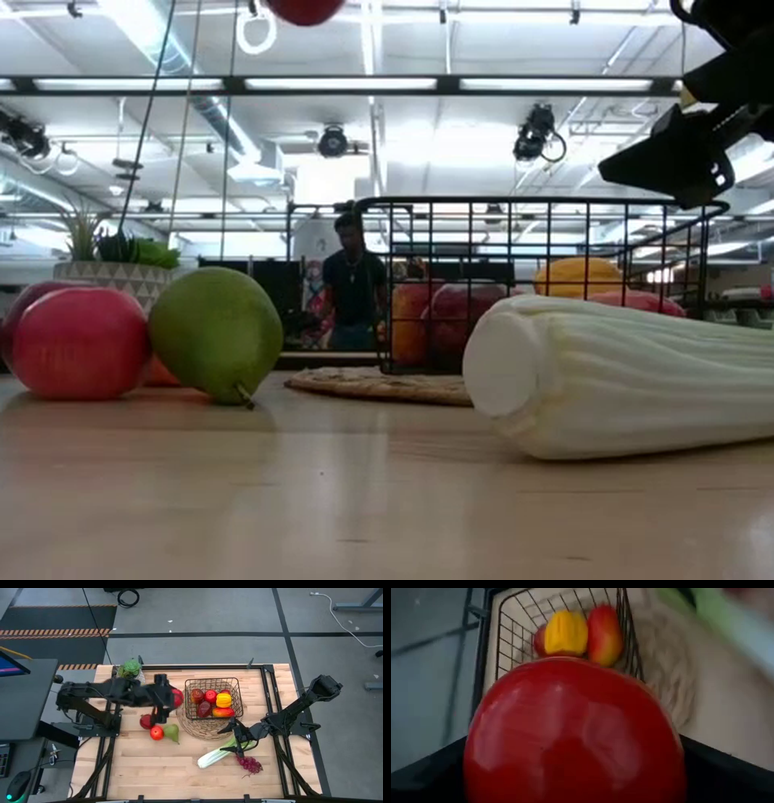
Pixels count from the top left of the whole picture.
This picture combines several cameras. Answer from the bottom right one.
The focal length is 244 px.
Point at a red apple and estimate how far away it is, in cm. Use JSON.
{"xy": [574, 747], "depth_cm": 6.4}
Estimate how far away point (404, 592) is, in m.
3.198
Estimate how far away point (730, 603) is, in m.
0.383
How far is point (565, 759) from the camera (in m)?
0.064
